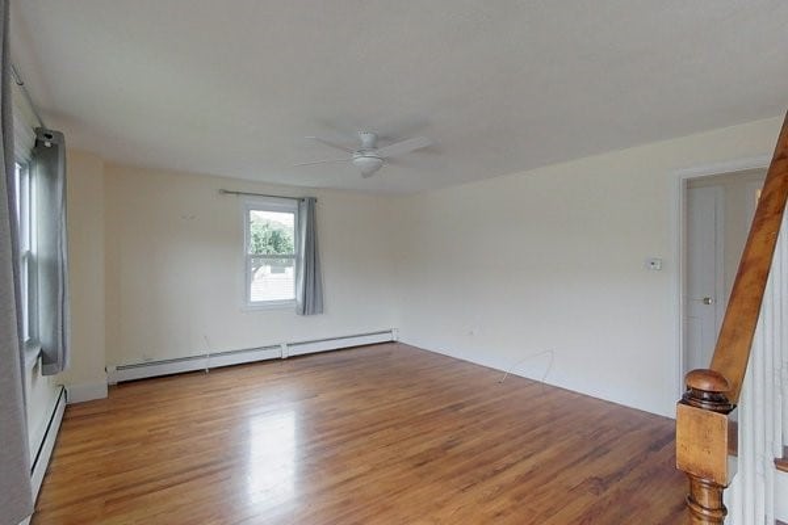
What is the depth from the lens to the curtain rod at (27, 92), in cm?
237.2
